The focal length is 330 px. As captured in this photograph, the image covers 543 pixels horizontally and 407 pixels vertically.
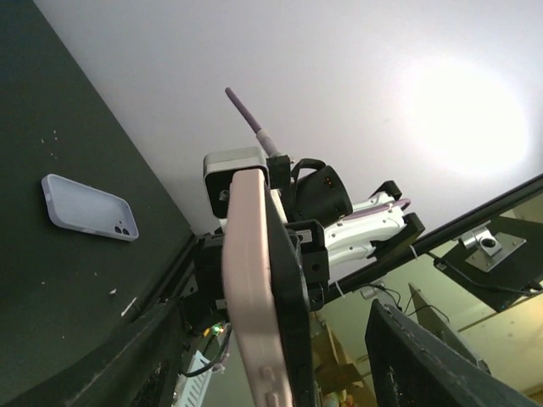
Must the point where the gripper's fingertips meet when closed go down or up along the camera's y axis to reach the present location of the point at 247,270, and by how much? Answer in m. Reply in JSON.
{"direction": "up", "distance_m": 0.017}

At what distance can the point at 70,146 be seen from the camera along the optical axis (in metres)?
0.510

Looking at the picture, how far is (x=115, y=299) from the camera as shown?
1.416 feet

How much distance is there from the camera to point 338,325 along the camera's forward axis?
3.141 m

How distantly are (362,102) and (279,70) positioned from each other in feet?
0.645

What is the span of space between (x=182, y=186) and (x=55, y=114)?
327mm

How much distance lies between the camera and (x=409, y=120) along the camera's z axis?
2.450 feet

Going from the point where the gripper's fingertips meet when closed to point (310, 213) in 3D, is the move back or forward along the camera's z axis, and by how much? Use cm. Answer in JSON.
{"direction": "forward", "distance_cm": 22.9}

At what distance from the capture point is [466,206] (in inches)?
31.56

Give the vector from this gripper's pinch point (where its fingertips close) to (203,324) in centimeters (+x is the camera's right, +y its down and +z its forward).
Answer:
(-11.0, 15.3, 42.9)

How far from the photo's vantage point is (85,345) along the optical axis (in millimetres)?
355

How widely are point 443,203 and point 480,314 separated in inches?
98.95

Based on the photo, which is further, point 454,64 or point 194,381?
point 454,64

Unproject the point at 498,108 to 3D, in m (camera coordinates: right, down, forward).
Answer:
(0.501, -0.218, 0.732)

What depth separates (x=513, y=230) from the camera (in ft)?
2.584

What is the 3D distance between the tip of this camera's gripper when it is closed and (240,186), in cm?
4.7

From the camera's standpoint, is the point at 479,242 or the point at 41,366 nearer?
the point at 41,366

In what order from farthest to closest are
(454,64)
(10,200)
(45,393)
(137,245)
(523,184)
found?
(523,184) > (454,64) > (137,245) > (10,200) > (45,393)

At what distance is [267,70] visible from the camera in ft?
2.395

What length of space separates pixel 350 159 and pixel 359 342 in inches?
112.05

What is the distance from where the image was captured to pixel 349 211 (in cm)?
33.5

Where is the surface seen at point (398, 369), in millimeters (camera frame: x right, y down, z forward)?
(28, 37, 74)

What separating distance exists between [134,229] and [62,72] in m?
0.328

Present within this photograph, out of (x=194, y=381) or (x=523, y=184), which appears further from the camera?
(x=523, y=184)

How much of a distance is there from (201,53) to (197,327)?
22.24 inches

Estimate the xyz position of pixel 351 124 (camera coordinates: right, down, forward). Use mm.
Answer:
(179, -186, 755)

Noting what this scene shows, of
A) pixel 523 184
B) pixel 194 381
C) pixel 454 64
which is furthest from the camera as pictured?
pixel 523 184
